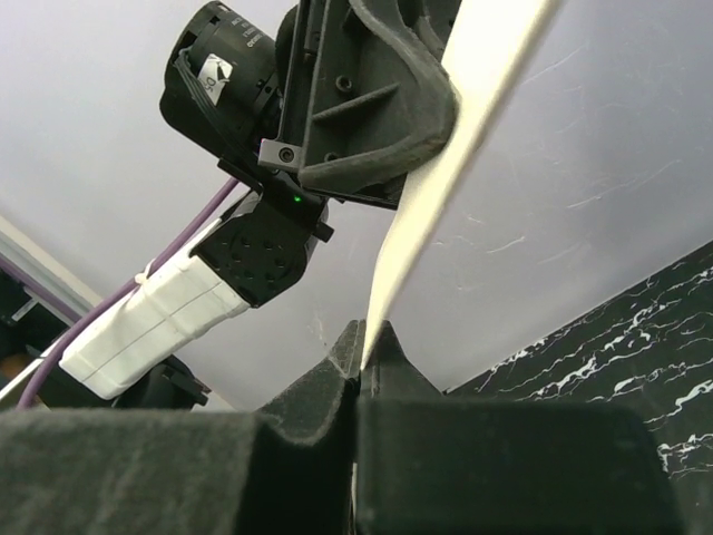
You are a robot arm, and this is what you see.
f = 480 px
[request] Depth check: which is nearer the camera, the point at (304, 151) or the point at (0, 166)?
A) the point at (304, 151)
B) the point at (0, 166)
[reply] A
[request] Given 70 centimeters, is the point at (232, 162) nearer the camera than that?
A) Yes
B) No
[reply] A
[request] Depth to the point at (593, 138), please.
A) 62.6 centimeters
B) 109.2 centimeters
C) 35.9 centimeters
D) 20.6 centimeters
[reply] A
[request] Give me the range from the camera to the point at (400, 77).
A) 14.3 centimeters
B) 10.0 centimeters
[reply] A
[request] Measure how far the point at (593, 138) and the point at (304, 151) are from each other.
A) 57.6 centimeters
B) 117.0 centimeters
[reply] A
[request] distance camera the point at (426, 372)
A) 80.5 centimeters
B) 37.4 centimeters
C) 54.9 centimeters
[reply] A
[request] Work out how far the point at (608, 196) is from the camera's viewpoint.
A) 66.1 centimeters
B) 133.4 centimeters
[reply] A
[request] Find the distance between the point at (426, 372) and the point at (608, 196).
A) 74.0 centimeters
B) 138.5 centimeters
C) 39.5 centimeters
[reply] C
